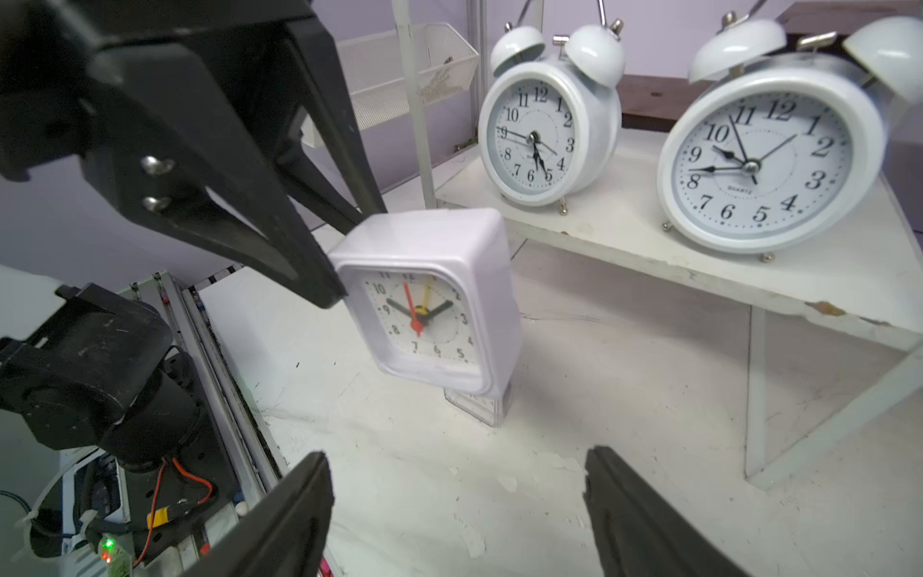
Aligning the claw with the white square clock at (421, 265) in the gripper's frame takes 0.011 m left and 0.049 m up.
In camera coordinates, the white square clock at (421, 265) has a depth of 0.095 m.
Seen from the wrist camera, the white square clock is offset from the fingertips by 0.011 m left.
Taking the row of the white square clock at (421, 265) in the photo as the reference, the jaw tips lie below it.
